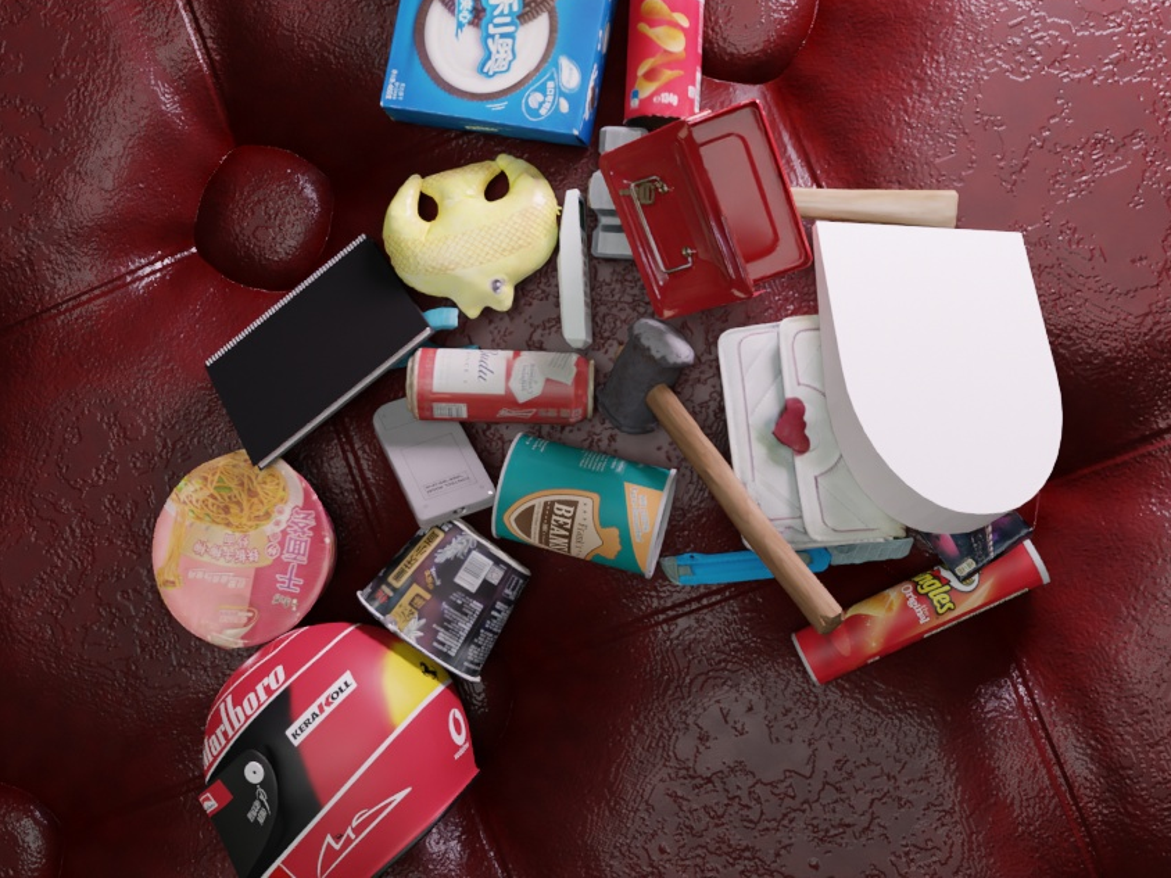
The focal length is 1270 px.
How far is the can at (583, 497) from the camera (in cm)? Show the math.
Edge pixels: (499, 482), (667, 524)
Real span: about 15.6 cm
Span in the image = sqrt((667 - 499)^2 + (524 - 482)^2) = 173 px
Distance from the camera = focal length * real span / span in the image = 1270 * 15.6 / 173 = 114.5 cm
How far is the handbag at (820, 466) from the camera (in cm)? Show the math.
Edge pixels: (747, 326), (838, 545)
Real span: about 20.5 cm
Span in the image = sqrt((838 - 747)^2 + (545 - 326)^2) = 237 px
Distance from the camera = focal length * real span / span in the image = 1270 * 20.5 / 237 = 109.9 cm
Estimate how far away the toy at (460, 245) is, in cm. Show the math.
Edge pixels: (382, 235), (558, 235)
Real span: about 16.5 cm
Span in the image = 558 - 382 = 176 px
Distance from the camera = focal length * real span / span in the image = 1270 * 16.5 / 176 = 119.1 cm
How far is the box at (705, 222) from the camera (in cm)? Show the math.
Edge pixels: (675, 121), (742, 300)
Real span: about 16.3 cm
Span in the image = sqrt((742 - 675)^2 + (300 - 121)^2) = 191 px
Distance from the camera = focal length * real span / span in the image = 1270 * 16.3 / 191 = 108.4 cm
